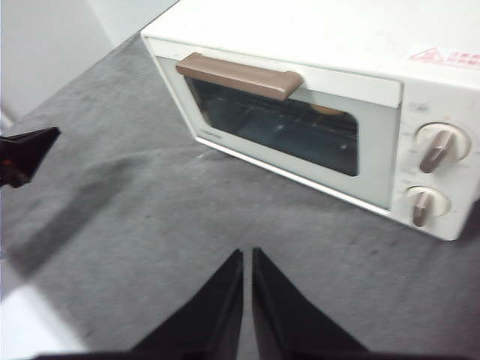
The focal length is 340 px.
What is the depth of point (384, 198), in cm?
34.1
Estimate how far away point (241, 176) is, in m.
0.482
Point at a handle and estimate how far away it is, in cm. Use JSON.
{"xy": [272, 84], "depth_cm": 28.1}
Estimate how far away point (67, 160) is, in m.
0.613
